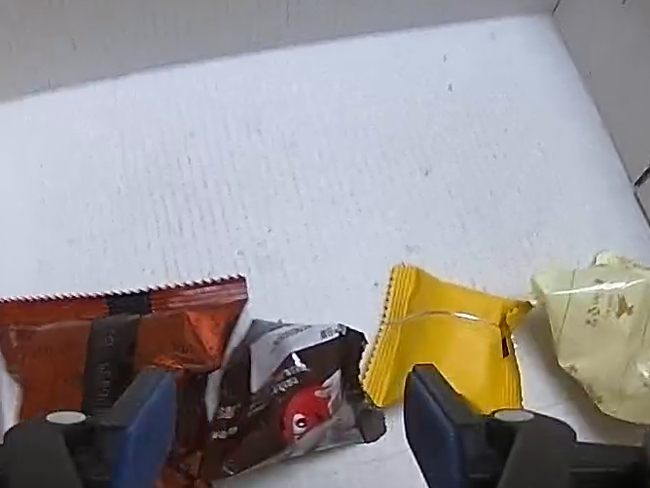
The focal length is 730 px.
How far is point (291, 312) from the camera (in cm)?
26.6
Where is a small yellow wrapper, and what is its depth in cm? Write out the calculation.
Location: (436, 322)
Opposite edges: (378, 333), (514, 349)
Size in pixels = √((514 - 378)² + (349 - 333)²) = 137 px
Real size ≈ 5.0 cm
Distance = focal length · real size / size in pixels = 730 · 5.0 / 137 = 26.6 cm
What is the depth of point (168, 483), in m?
0.19
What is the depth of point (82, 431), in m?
0.10
